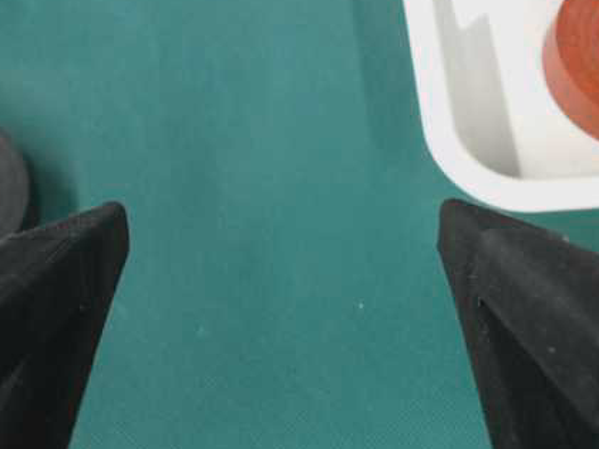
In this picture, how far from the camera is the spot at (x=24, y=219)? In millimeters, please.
~323 millimeters
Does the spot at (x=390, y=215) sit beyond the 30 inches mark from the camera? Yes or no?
no
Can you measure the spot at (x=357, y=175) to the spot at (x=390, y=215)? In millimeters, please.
~19 millimeters
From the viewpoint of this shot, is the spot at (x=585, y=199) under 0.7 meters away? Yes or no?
yes
